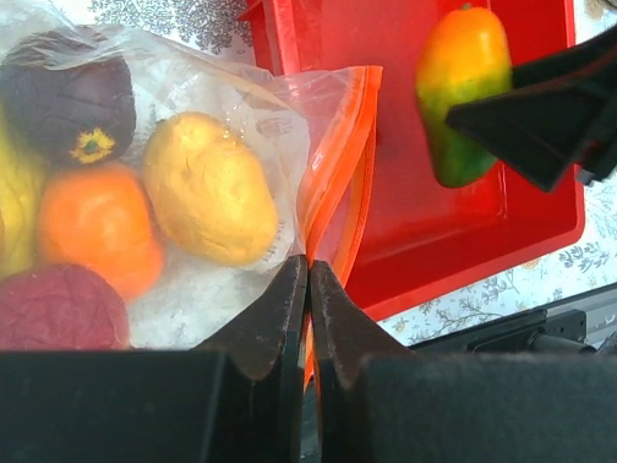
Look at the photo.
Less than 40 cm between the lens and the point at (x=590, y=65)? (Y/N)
Y
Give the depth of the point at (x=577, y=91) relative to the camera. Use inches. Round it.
approx. 10 in
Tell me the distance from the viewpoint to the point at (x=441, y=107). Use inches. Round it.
approx. 12 in
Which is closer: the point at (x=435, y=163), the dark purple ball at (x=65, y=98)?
the dark purple ball at (x=65, y=98)
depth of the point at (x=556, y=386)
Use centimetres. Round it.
approx. 3 cm
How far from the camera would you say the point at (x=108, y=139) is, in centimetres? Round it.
approx. 24 cm
